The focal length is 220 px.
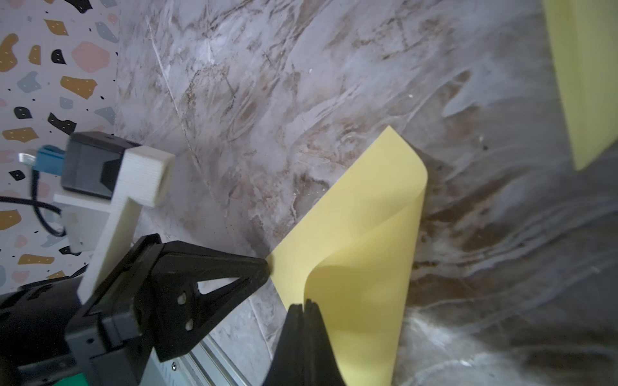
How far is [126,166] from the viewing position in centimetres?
12.1

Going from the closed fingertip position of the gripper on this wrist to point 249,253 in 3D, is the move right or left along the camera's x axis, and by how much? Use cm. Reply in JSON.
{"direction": "left", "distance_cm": 5.2}

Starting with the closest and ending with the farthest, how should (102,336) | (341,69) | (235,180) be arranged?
(102,336) → (341,69) → (235,180)

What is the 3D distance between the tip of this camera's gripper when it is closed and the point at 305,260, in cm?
6.8

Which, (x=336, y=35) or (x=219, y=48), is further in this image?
(x=219, y=48)

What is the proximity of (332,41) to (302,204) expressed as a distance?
0.110 m

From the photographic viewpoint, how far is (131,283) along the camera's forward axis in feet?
0.420

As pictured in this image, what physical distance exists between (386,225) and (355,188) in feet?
0.093

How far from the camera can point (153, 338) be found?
0.144 meters

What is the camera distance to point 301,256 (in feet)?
0.543

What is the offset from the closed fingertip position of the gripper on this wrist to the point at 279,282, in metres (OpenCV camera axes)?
(-0.022, 0.020, 0.085)

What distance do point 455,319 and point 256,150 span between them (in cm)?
17.7

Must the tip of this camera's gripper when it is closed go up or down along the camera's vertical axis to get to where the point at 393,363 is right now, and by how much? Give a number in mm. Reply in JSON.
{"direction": "down", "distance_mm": 39}

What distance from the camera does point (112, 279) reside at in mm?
135

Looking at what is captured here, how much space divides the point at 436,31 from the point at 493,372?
0.159 meters

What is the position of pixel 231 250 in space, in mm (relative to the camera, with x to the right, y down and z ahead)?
(-75, 56, 221)

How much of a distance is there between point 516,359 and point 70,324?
0.695 ft

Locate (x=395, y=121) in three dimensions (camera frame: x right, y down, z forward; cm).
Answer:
(5.3, -3.8, 12.6)

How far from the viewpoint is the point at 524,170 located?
0.094m

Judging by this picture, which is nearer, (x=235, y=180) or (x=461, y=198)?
(x=461, y=198)

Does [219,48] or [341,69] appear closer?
[341,69]

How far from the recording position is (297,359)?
66mm

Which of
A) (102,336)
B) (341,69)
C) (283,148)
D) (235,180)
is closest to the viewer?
(102,336)

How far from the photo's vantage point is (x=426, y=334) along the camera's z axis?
0.385 ft

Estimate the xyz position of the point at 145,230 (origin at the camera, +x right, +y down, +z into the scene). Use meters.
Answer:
(-0.265, 0.061, 0.360)

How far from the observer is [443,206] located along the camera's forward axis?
112mm

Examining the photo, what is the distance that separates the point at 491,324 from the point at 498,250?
0.108ft
